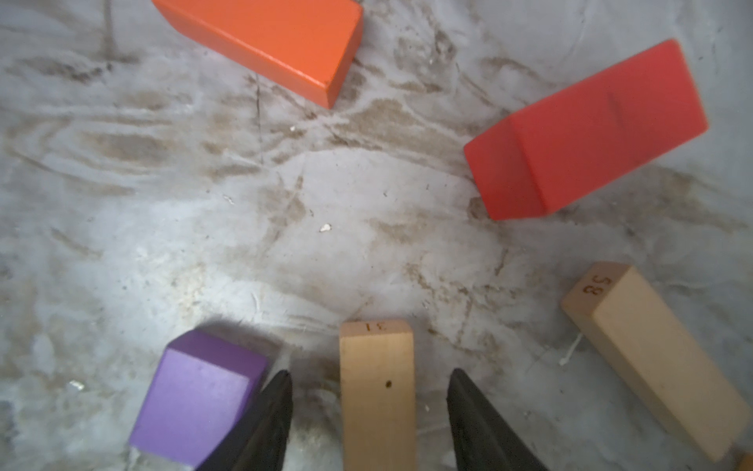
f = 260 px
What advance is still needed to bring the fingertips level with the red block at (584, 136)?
Close to 1.9 centimeters.
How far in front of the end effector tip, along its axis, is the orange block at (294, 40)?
Around 3.9 centimeters to go.
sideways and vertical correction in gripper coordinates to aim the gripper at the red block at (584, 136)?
To line the gripper up with the red block at (584, 136) in its own frame, it should move 6.4 centimeters to the right and 7.6 centimeters up.
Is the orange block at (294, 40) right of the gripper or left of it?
Left, judging by the image.
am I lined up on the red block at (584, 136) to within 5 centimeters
no
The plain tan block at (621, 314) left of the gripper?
no
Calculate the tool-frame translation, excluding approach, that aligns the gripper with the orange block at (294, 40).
To line the gripper up with the orange block at (294, 40) in its own frame, it should move 2.3 centimeters to the left and 10.1 centimeters up.
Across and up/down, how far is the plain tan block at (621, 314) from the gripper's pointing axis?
Move the gripper 9.1 centimeters to the right and 2.1 centimeters up.
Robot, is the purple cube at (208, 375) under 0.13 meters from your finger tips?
yes
